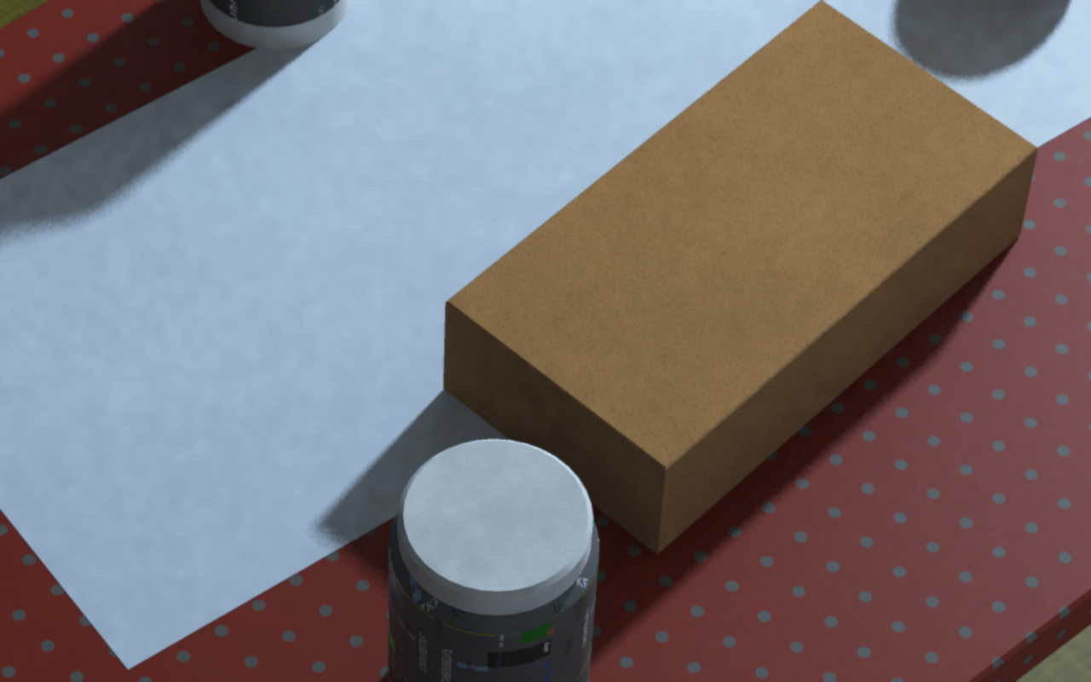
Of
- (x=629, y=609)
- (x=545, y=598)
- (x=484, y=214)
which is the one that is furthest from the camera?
(x=484, y=214)

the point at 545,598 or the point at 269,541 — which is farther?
the point at 269,541

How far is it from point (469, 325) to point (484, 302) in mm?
12

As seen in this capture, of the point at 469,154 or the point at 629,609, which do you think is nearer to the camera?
the point at 629,609

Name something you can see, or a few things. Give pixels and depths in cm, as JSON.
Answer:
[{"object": "box", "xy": [737, 271], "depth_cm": 167.0}]

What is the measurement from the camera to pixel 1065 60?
6.013ft

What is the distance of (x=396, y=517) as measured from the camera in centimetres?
153.0

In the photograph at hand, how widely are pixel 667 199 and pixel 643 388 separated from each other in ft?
0.335

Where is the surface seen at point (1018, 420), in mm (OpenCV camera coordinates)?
(202, 34, 1704)

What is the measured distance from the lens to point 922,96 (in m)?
1.734

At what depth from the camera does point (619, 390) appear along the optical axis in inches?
64.16

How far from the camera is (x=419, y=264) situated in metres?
1.745

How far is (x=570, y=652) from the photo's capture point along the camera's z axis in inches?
60.47

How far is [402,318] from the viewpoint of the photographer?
1.726 meters

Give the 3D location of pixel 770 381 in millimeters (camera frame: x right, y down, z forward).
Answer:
(92, 17, 1638)

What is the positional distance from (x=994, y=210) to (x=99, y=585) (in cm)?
41.7

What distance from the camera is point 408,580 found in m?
1.510

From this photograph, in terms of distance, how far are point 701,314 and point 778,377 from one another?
4.3cm
